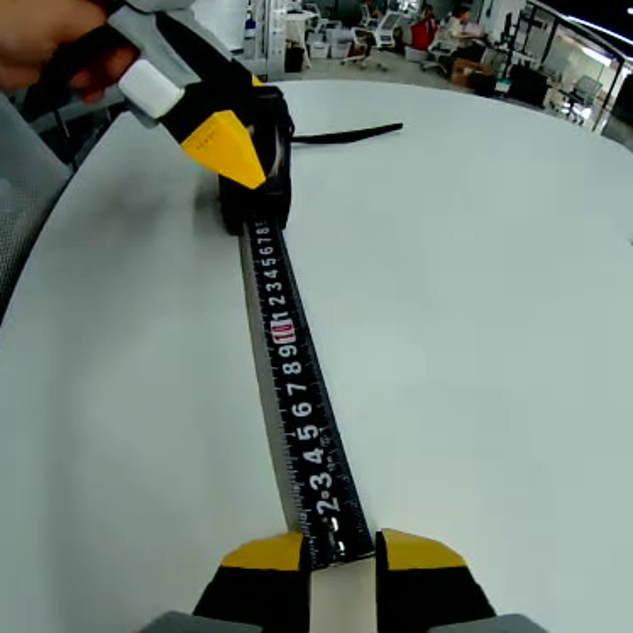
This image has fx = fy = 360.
Measured across, the tape measure at (312, 466) comes to 0.028 meters.
The camera depth at the tape measure at (312, 466) is 0.126 meters.
